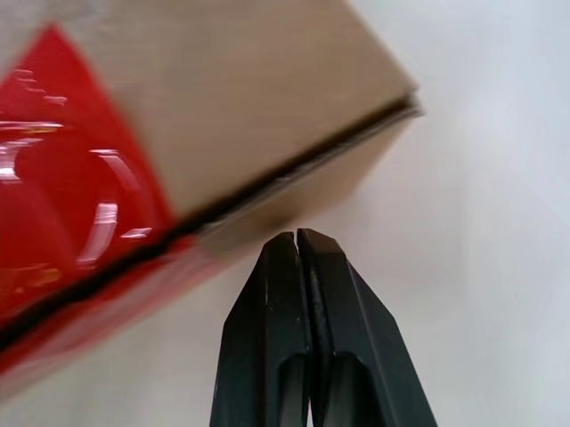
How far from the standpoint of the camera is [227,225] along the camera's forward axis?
0.239ft

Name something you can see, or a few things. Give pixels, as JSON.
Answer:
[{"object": "red tape", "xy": [63, 177]}]

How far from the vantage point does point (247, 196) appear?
0.07m

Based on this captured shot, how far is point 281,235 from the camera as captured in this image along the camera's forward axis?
8.6cm

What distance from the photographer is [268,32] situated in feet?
0.24

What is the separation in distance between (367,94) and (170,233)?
4.6cm

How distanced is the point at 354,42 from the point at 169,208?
0.04m

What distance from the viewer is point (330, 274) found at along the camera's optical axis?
0.07 m

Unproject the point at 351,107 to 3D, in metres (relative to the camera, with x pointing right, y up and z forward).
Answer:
(0.014, 0.021, 0.071)

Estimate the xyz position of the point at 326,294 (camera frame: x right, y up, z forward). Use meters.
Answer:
(0.009, -0.015, 0.065)

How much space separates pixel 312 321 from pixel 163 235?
0.03 m

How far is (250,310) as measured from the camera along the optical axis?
66 mm

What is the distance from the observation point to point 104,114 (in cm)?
6.5

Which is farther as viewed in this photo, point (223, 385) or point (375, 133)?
point (375, 133)

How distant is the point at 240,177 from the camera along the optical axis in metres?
0.07
